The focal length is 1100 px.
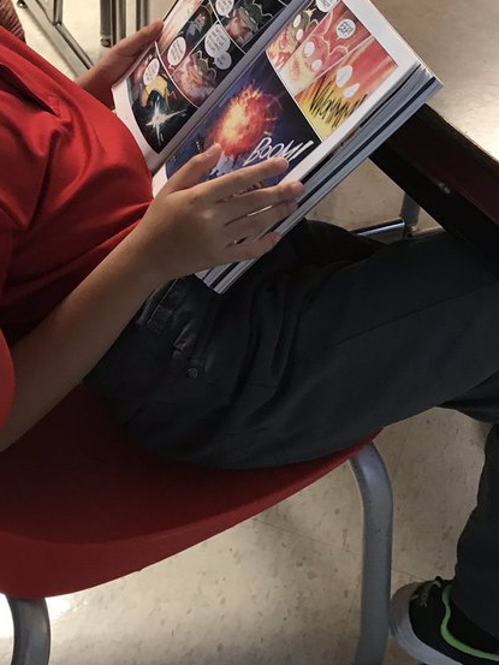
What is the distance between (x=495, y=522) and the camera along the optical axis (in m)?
1.12

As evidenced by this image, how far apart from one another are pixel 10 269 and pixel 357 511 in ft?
2.51

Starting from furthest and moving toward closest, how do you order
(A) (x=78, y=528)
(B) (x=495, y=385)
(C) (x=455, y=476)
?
(C) (x=455, y=476)
(B) (x=495, y=385)
(A) (x=78, y=528)

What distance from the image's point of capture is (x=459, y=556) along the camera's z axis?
3.85 ft

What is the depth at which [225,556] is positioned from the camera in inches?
55.7

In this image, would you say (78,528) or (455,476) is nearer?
(78,528)

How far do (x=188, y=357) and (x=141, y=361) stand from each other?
4 cm

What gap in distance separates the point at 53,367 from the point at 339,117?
0.92 ft

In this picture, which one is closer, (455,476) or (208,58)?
(208,58)

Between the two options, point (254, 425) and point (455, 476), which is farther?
point (455, 476)

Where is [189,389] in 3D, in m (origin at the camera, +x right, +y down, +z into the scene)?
(-0.05, 0.05, 0.92)

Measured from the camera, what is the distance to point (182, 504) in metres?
0.92

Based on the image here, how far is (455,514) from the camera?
58.7 inches

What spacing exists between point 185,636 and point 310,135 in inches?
29.0

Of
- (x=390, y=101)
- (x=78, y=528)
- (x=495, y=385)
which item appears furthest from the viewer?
(x=495, y=385)

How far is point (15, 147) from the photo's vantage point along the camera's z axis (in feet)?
2.70

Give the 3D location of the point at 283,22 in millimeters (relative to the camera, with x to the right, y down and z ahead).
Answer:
(27, -246, 857)

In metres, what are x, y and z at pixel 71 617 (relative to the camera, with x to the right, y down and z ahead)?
(-0.21, 0.34, 1.33)

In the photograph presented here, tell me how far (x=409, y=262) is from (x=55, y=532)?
1.24 feet

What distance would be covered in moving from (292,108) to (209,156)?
0.08m

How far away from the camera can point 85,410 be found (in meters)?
1.01

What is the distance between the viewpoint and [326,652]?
133cm

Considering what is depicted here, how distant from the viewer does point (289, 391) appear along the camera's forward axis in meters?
0.93
